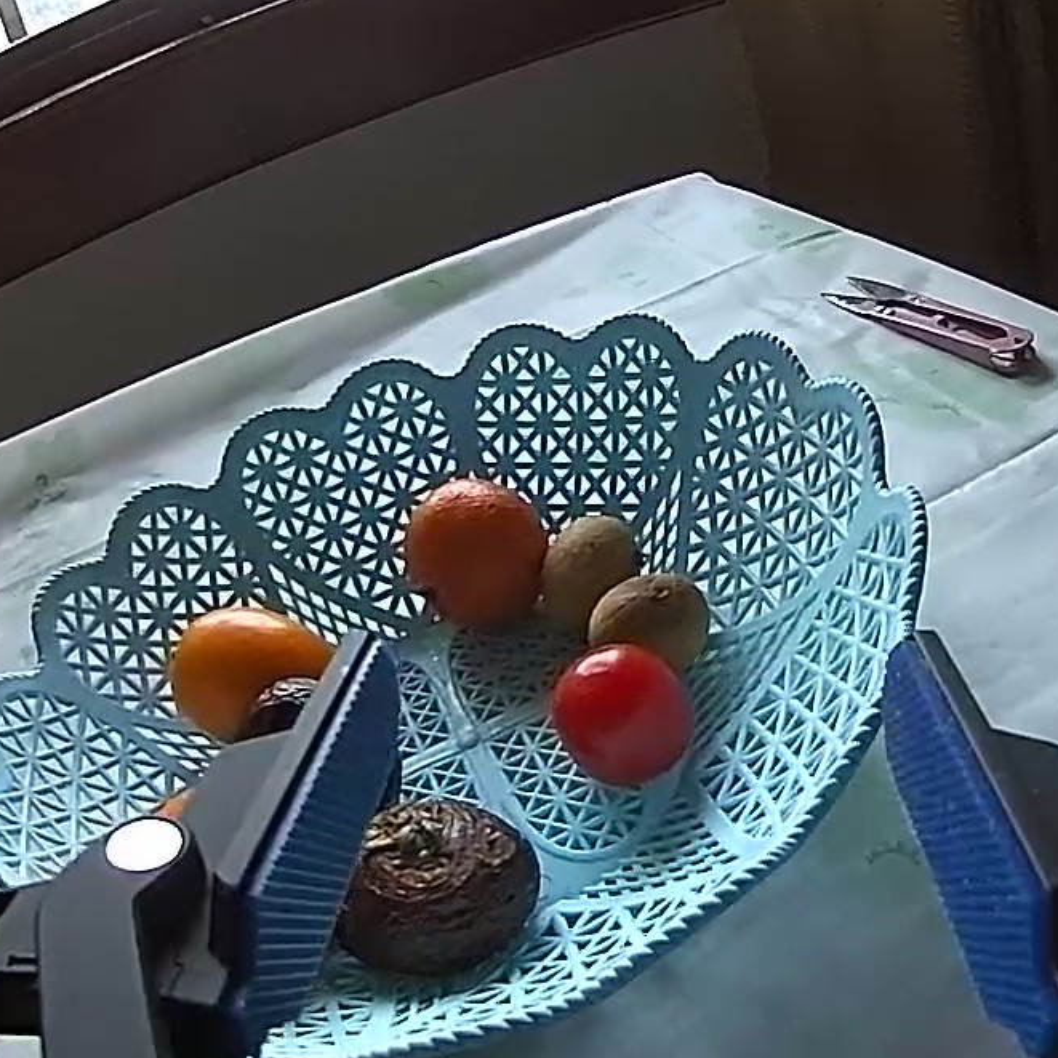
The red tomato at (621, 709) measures 30 mm across.
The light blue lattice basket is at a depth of 243 mm.
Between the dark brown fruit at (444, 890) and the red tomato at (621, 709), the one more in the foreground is the dark brown fruit.
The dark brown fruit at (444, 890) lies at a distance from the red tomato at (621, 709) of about 52 mm.
